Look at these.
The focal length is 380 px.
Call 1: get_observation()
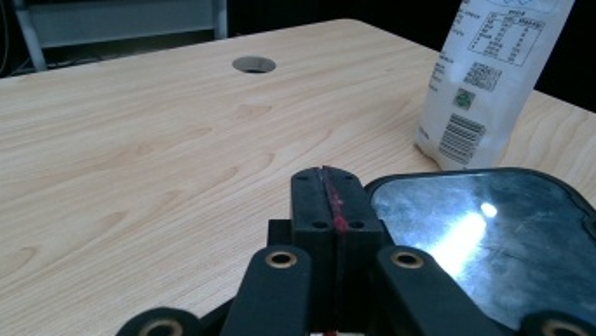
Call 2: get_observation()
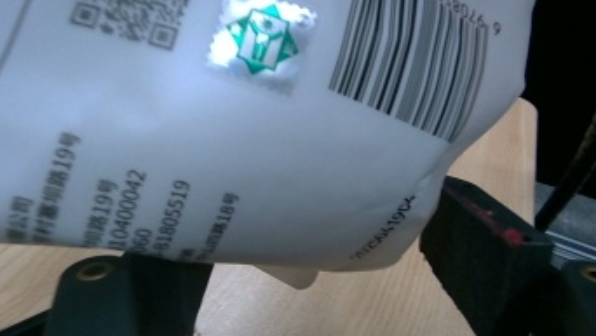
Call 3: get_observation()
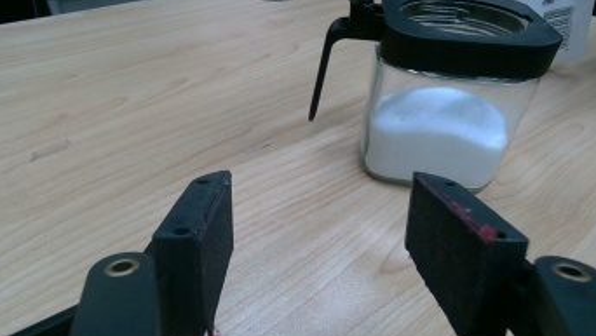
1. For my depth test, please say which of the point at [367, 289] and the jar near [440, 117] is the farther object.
the jar near [440, 117]
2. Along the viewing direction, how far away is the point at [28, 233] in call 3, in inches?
approx. 6.8 inches
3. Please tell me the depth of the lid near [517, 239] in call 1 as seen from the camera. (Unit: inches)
approx. 3.8 inches
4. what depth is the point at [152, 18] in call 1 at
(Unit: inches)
approx. 59.3 inches
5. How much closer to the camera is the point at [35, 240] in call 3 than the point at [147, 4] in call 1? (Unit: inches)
51.0 inches
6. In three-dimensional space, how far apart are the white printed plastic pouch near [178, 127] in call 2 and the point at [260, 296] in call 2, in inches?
approx. 4.7 inches
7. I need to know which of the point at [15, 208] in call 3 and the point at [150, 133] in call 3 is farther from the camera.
the point at [150, 133] in call 3
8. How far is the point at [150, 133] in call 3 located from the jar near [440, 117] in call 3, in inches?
approx. 6.8 inches
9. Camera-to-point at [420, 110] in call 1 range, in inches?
approx. 15.1 inches
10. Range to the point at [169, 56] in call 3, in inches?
approx. 13.3 inches
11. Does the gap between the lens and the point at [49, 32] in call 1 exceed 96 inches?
nope
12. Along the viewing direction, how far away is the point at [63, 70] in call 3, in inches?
approx. 12.3 inches
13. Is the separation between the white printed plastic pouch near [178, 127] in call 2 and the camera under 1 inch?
nope
